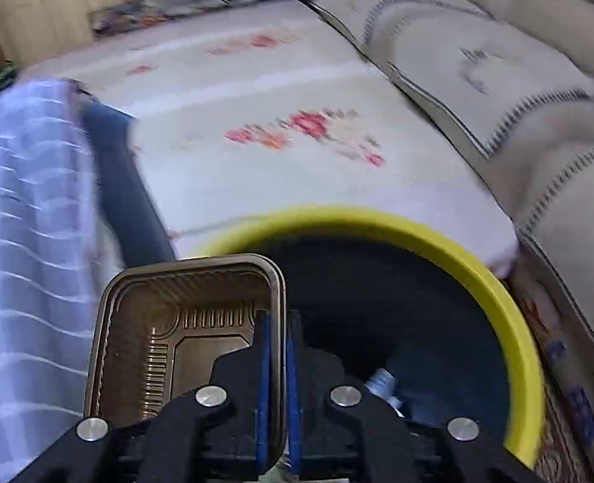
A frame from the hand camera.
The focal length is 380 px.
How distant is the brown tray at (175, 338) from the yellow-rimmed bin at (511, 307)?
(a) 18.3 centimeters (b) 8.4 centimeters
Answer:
a
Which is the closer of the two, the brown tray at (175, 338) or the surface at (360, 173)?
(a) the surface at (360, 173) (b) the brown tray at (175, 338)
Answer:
b
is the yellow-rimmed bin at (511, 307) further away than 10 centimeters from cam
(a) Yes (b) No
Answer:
a
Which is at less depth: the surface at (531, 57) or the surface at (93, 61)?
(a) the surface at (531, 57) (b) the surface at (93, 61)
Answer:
a
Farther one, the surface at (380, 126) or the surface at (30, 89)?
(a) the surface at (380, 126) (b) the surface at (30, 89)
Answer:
a
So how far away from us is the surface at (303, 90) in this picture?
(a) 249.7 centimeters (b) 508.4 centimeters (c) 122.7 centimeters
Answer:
c
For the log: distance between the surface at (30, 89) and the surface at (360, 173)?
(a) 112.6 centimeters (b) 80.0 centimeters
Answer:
b
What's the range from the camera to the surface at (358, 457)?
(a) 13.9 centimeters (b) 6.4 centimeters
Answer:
b
